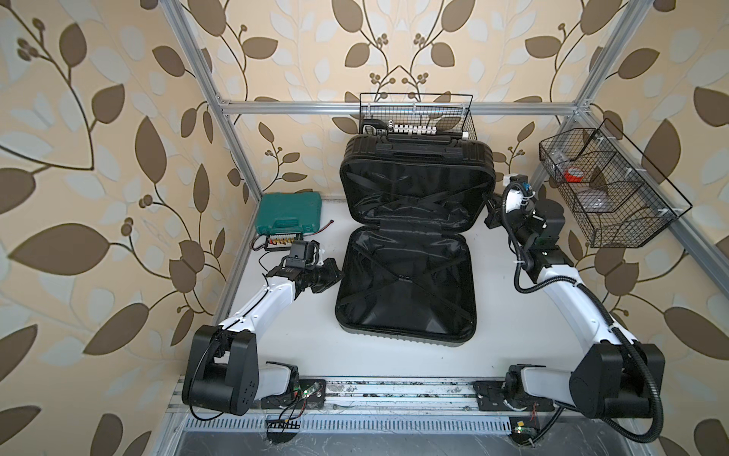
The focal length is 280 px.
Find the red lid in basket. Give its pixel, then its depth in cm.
(575, 175), 82.7 cm
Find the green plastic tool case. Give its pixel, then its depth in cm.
(278, 213), 113.3 cm
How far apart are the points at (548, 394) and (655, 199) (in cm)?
51.4
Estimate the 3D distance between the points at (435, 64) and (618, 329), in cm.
80.0
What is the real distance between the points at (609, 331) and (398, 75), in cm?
82.9
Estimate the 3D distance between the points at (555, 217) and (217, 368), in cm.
68.1
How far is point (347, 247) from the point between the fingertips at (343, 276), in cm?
10.8
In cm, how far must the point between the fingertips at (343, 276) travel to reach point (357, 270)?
12.1
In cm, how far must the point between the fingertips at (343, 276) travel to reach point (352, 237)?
16.1
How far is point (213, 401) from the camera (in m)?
0.42
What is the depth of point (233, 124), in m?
1.01
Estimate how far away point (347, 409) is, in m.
0.74
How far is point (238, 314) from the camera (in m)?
0.49
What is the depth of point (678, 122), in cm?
64.8
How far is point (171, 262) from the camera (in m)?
0.75
